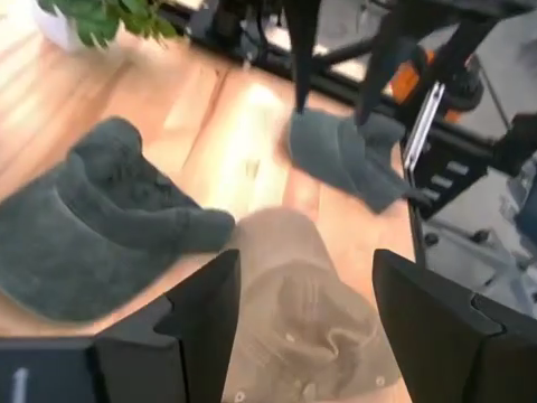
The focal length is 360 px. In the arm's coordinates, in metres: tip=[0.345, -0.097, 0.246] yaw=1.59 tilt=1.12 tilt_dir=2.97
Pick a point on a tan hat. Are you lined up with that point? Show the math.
Tan hat: pixel (311, 354)
Spot straight below the gripper: below the picture
Gap right in the picture ≈ 0.102 m
Gap up in the picture ≈ 0.056 m
Picture right, in the arm's axes = (cos(yaw), sin(yaw)) = (cos(1.59), sin(1.59)) = (-0.019, 1.000)
Picture up, in the arm's axes = (-sin(yaw), cos(yaw)) = (-1.000, -0.019)
Move = gap right × picture right + gap up × picture up = 0.102 × (-0.019, 1.000) + 0.056 × (-1.000, -0.019) = (-0.058, 0.101) m
Goal = tip + move = (0.345, -0.097) + (-0.058, 0.101) = (0.287, 0.004) m
Length of the move = √((-0.058)² + 0.101²) = 0.116 m
Lined up (within 0.02 m)? 0.116 ≥ 0.02, so no
